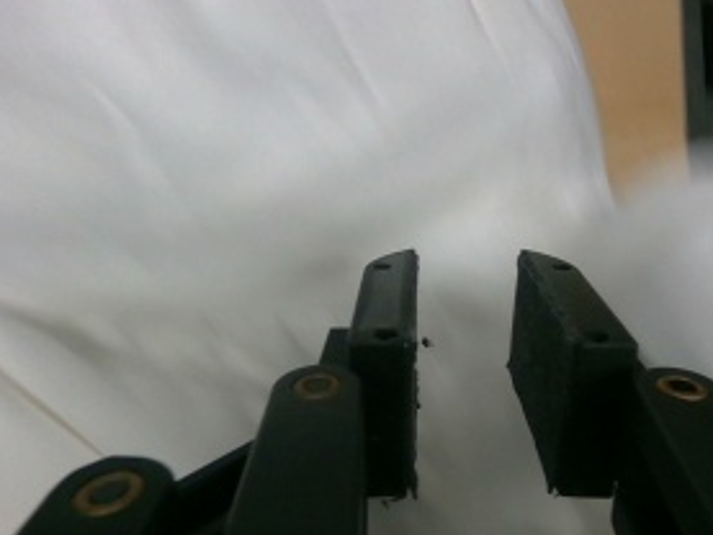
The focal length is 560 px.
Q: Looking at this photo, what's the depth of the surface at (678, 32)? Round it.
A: 22 centimeters
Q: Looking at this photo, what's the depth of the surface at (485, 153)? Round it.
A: 18 centimeters
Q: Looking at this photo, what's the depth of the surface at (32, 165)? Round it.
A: 16 centimeters
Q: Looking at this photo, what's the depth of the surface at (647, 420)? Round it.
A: 6 centimeters
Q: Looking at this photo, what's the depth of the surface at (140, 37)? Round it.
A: 18 centimeters
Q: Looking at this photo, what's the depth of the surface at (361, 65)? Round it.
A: 18 centimeters
